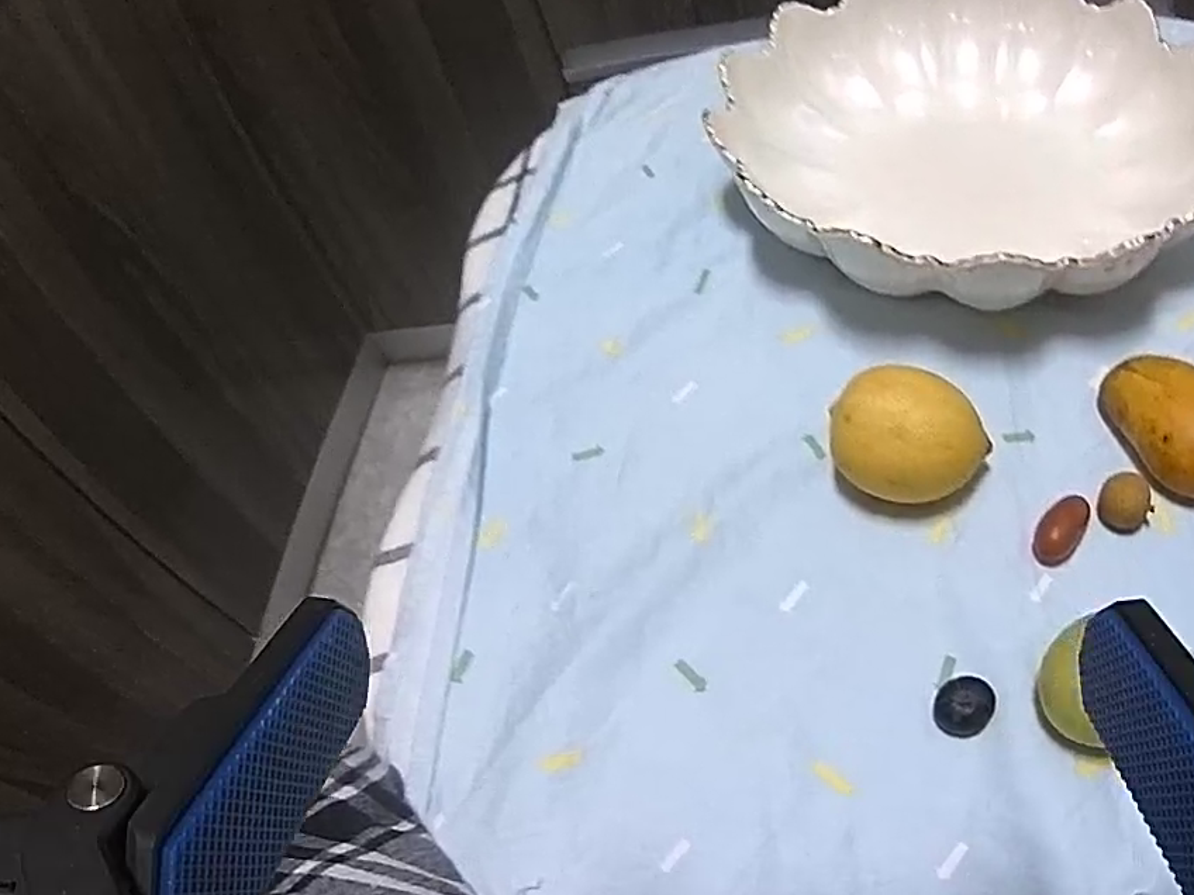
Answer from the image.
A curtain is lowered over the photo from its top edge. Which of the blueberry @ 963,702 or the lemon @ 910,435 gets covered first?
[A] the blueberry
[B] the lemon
B
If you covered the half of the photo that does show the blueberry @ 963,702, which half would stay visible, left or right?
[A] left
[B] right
A
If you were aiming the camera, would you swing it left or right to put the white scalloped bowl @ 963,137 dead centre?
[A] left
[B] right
B
